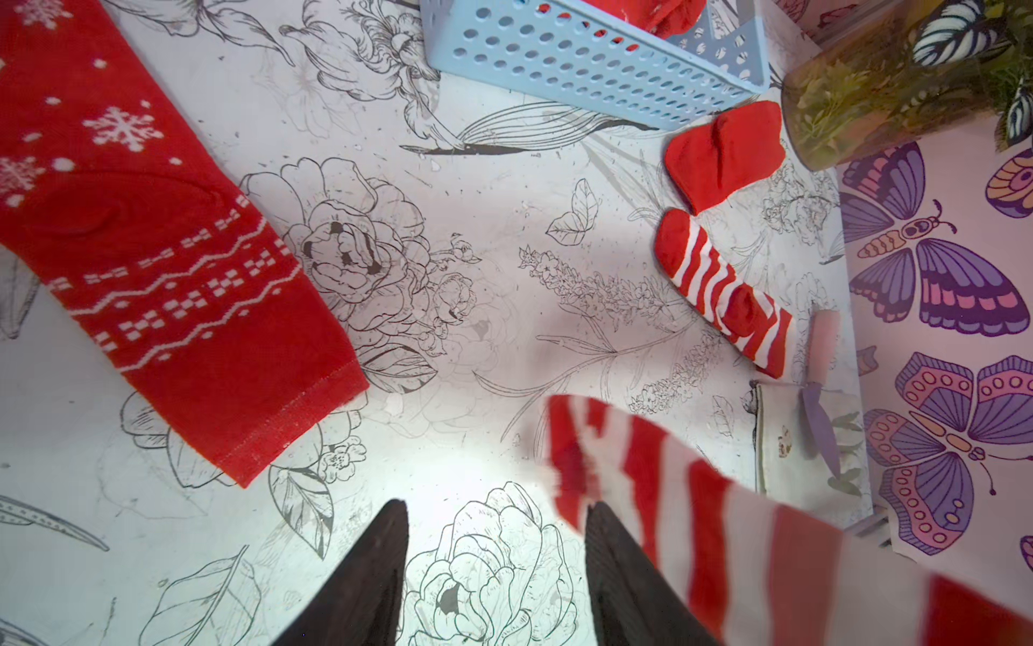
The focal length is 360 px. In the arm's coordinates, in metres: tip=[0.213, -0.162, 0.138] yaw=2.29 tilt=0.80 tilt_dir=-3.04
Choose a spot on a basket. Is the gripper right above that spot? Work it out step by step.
Basket: at (557, 50)
Where the gripper would land: (383, 444)
Gap right in the picture ≈ 0.082 m
Gap up in the picture ≈ 0.222 m
Picture right, in the arm's axes = (cos(yaw), sin(yaw)) = (cos(2.29), sin(2.29)) = (-0.659, 0.752)
Picture up, in the arm's axes = (-sin(yaw), cos(yaw)) = (-0.752, -0.659)
Move = gap right * picture right + gap up * picture up = 0.082 * (-0.659, 0.752) + 0.222 * (-0.752, -0.659) = (-0.221, -0.085) m
Target = tip + move = (0.213, -0.162) + (-0.221, -0.085) = (-0.008, -0.247) m
Distance to move = sqrt((-0.221)^2 + (-0.085)^2) = 0.237 m
Lined up (within 0.02 m)? 0.237 >= 0.02, so no
